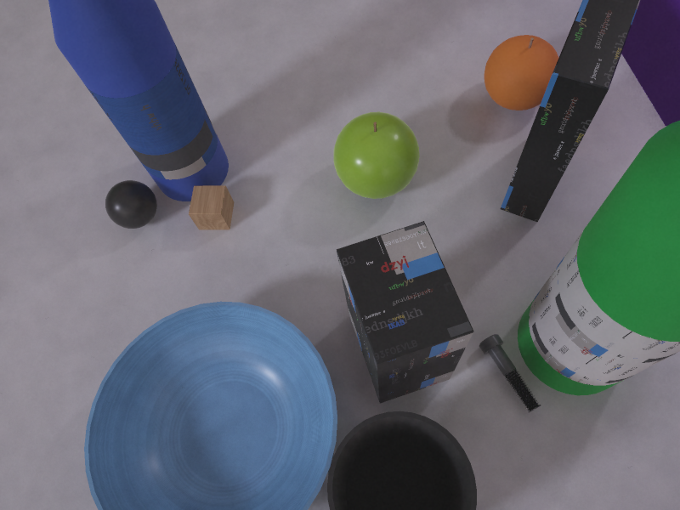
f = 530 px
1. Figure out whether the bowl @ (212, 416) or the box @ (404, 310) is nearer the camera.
The box.
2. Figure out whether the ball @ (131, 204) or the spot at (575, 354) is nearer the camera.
The spot at (575, 354).
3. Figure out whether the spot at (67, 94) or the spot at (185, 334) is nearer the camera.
The spot at (185, 334).
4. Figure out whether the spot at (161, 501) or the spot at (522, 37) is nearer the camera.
The spot at (161, 501).
